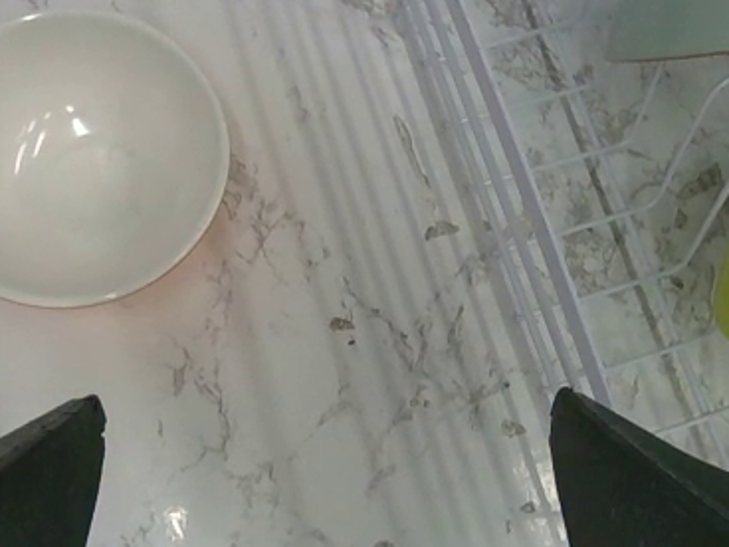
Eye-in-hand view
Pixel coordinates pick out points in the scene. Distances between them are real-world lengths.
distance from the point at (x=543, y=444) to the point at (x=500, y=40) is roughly 19cm
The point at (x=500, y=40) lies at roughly 38cm from the camera.
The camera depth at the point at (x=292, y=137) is 35cm.
